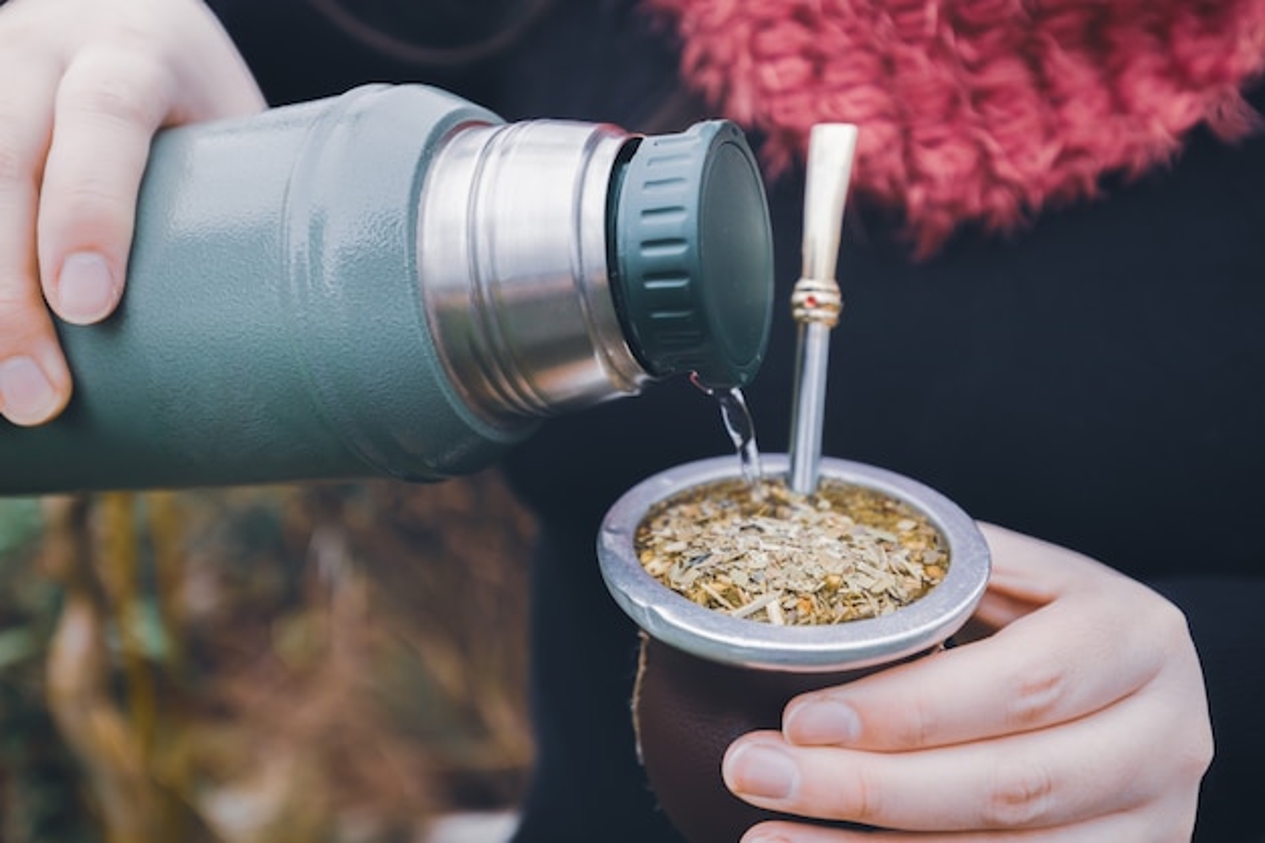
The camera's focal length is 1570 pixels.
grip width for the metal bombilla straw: 0.4 inches
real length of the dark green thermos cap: 2.0 inches
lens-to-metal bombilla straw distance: 14.2 inches
